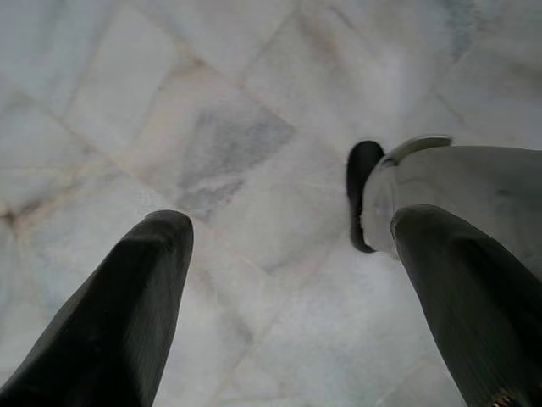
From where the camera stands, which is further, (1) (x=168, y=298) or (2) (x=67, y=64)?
(2) (x=67, y=64)

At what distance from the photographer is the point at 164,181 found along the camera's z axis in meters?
0.641

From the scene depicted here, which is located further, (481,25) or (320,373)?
(320,373)

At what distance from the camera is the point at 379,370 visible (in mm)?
642

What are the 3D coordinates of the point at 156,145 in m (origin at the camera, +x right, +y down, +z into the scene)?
(-0.218, -0.108, 0.636)

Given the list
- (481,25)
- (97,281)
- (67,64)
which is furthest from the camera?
(67,64)

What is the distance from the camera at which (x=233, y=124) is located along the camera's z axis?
62.0 centimetres

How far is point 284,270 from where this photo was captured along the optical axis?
25.14 inches

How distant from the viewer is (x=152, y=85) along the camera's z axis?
2.046ft

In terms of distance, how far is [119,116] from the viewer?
636 mm

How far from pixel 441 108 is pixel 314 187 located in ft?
0.843

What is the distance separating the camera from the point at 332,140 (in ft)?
2.000

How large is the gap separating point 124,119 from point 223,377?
531 millimetres

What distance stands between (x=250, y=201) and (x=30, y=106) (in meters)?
0.456

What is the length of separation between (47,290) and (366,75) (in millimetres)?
742

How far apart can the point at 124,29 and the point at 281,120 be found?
33.0 centimetres

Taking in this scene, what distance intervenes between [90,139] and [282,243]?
41.2cm

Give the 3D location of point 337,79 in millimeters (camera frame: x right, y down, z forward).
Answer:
(111, -217, 598)

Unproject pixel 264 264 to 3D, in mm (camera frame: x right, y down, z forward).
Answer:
(-17, 114, 641)

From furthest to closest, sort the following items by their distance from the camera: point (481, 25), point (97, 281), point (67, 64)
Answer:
1. point (67, 64)
2. point (481, 25)
3. point (97, 281)

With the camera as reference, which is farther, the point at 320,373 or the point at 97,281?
the point at 320,373

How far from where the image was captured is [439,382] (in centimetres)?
63.1

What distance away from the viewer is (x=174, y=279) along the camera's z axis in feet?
0.271
